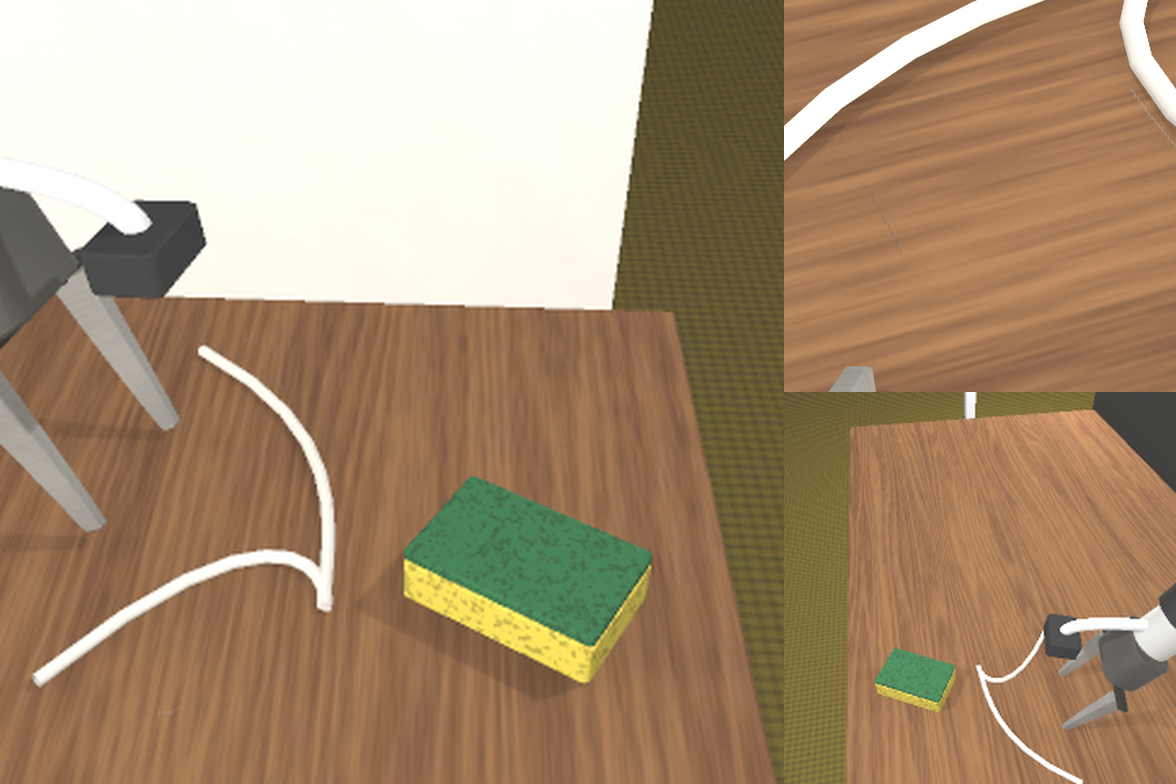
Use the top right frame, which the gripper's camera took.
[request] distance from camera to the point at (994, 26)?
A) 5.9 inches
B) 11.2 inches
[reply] A
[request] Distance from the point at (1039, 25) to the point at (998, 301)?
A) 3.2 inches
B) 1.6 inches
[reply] A
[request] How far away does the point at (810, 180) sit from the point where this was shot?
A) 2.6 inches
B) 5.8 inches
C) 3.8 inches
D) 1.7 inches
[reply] B
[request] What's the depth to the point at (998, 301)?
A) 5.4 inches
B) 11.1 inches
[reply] A
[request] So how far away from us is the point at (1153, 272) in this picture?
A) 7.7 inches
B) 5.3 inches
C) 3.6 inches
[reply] B
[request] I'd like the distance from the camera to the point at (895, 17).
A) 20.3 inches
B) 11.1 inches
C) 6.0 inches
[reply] C
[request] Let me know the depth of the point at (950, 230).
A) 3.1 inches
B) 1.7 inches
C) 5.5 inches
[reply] C
